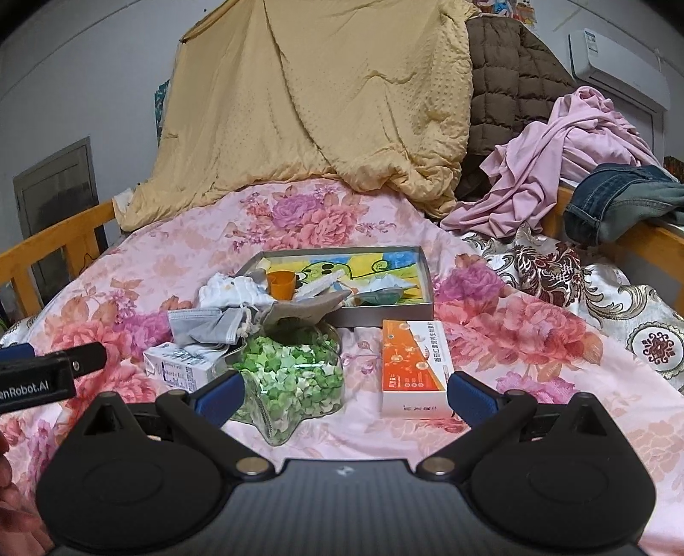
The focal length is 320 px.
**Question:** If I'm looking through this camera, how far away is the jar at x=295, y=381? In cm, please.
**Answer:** about 31.5 cm

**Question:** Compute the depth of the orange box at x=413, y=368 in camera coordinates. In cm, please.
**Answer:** about 32.5 cm

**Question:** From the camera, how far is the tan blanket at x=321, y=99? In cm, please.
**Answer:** about 94.4 cm

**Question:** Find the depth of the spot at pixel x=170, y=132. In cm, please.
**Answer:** about 101.7 cm

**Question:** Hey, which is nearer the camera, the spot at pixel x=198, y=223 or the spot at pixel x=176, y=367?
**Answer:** the spot at pixel x=176, y=367

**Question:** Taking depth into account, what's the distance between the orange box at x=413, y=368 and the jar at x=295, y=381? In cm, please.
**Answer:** about 12.4 cm

